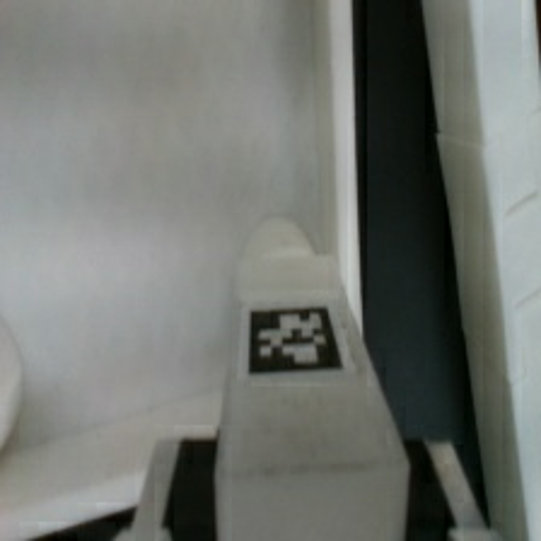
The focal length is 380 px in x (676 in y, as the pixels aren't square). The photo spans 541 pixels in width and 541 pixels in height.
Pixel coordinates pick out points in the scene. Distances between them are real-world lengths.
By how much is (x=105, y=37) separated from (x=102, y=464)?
87mm

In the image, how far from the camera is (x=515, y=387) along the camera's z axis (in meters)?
0.136

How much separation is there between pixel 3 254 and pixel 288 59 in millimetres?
110

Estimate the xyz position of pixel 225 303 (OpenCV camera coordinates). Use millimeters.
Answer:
(-19, 8, 148)

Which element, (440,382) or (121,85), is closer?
(121,85)

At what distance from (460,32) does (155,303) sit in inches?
4.65

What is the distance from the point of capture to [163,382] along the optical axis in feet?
0.493

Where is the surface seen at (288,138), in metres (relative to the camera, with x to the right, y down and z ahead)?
(0.005, -0.026, 0.141)

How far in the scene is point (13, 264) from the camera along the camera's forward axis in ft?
0.453

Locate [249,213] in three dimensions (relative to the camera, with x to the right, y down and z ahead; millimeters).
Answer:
(-9, -11, 144)

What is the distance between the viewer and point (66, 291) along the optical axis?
5.57 inches

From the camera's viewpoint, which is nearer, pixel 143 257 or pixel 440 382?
pixel 143 257

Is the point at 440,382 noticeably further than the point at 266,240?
Yes

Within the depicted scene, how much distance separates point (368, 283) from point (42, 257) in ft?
0.405

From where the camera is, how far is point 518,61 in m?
0.117

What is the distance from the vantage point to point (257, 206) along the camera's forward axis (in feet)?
0.471

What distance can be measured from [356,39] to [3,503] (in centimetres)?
15.9

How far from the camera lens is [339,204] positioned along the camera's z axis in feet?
0.395

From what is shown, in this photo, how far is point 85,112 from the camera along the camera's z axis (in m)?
0.133

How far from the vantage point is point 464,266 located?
0.150 meters

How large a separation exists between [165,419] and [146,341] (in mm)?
19
